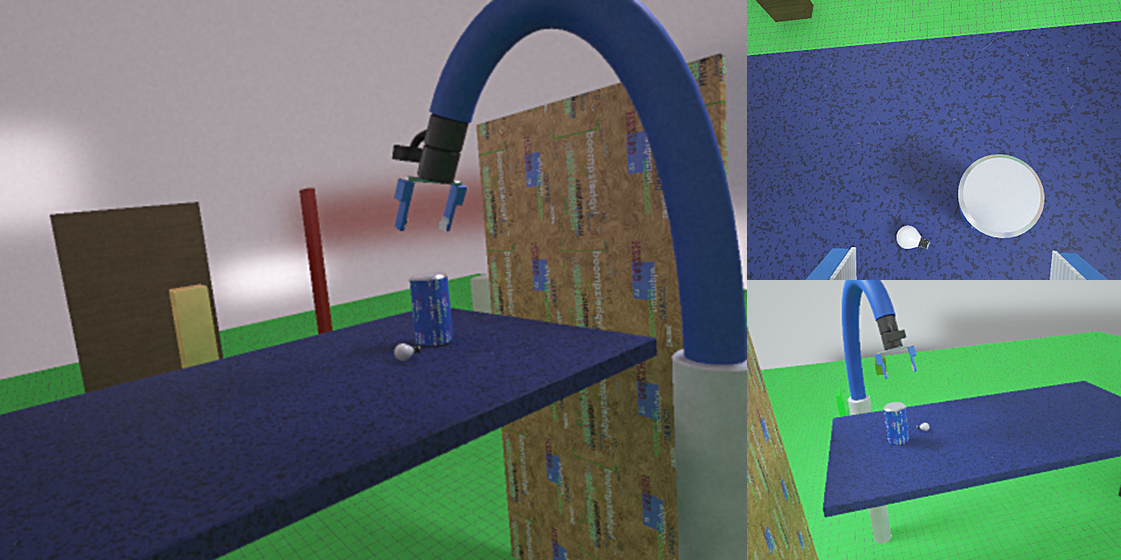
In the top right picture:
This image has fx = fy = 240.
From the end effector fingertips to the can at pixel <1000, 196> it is 96 mm.
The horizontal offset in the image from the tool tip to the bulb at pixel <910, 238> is 33 mm to the left.
